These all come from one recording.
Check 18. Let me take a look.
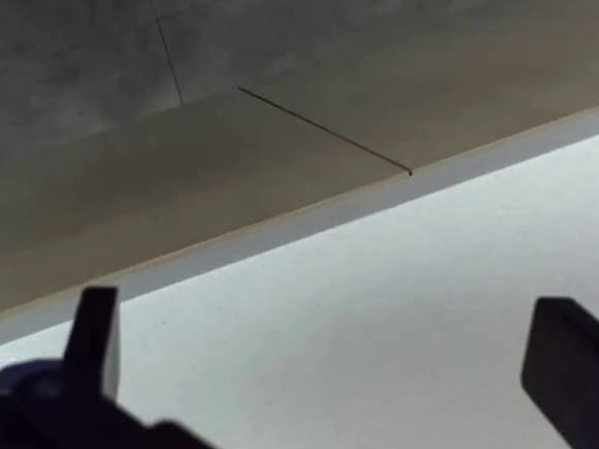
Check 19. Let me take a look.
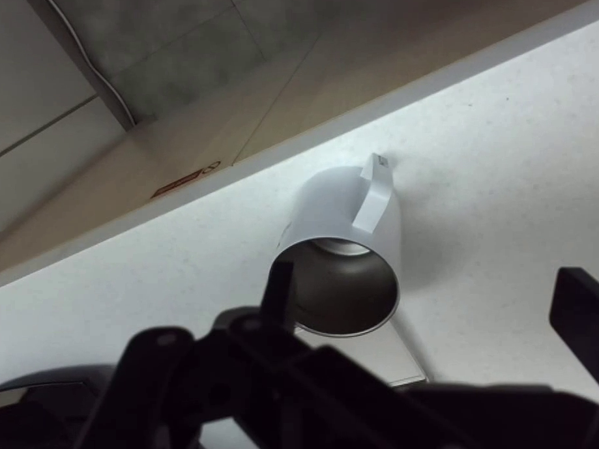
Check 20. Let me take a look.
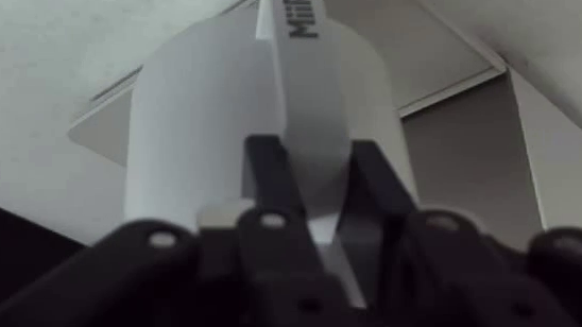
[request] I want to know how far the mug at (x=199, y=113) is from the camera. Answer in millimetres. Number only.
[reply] 198
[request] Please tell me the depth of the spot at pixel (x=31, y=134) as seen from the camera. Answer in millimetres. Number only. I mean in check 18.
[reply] 1247
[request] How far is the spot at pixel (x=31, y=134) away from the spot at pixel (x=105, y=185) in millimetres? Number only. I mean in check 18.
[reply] 464
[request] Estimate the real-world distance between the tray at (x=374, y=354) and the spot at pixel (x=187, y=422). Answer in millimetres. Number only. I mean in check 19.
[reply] 345
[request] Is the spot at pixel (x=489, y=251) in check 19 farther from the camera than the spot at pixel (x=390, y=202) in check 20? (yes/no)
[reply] yes
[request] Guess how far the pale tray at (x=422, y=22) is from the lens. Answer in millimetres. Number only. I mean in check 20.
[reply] 308
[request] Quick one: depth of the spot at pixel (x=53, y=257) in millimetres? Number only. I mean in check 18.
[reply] 650
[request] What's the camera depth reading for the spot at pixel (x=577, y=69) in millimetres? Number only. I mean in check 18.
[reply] 732
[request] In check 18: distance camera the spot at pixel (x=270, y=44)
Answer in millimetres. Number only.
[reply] 1311
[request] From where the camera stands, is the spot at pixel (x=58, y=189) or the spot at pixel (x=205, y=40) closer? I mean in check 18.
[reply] spot at pixel (x=58, y=189)
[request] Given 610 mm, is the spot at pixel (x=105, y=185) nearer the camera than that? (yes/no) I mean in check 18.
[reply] no
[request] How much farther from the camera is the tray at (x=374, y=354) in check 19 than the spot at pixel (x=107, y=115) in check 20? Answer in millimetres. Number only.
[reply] 75
